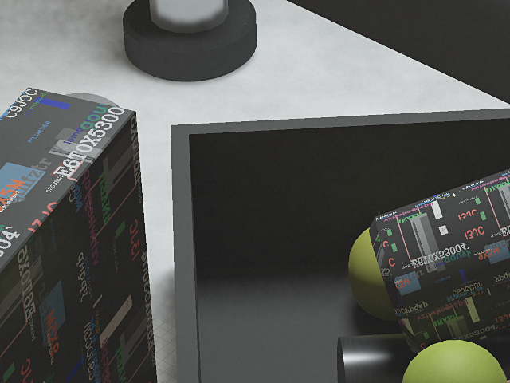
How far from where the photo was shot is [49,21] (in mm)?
1486

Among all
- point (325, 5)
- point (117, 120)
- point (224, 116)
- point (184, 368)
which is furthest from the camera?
point (325, 5)

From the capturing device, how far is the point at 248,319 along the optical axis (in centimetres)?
115.8

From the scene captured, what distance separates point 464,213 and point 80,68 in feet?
1.76

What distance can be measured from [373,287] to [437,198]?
13.8 centimetres

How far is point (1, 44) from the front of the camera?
1458 millimetres

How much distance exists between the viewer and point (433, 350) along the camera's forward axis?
945 mm

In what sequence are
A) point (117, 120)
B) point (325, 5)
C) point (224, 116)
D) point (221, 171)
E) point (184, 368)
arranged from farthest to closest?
point (325, 5) → point (224, 116) → point (221, 171) → point (184, 368) → point (117, 120)

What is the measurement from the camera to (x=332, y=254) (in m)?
1.20

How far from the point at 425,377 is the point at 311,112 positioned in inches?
18.29

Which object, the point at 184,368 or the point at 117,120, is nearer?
the point at 117,120

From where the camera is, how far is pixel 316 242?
1.19 meters

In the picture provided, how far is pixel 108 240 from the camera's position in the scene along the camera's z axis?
0.84 m

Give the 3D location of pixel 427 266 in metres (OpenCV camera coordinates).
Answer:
(0.098, 0.042, 0.966)

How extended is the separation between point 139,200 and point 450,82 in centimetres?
58.2

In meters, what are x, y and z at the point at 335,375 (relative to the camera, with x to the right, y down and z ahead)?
(0.053, 0.120, 1.112)

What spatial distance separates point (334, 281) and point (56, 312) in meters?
0.42

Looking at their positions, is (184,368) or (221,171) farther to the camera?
(221,171)

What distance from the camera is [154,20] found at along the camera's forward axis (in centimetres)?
141.1

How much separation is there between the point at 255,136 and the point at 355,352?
7.19 inches

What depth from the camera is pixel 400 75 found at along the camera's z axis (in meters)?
1.40

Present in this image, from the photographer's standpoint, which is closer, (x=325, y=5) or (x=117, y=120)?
(x=117, y=120)

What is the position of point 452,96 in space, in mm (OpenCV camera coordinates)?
(160, -77, 1377)
